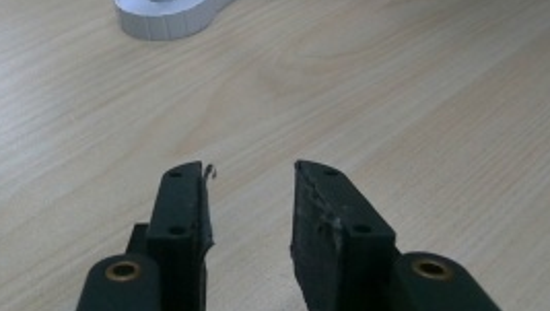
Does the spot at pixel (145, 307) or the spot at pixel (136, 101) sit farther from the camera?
the spot at pixel (136, 101)

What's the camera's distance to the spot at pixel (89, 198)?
about 165 millimetres

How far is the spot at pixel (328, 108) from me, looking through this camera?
about 205 millimetres

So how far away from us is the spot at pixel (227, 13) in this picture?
about 259 millimetres

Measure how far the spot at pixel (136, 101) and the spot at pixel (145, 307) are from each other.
about 160 millimetres

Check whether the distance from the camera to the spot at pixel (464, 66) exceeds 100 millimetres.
yes

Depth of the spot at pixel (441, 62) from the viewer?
about 230 millimetres

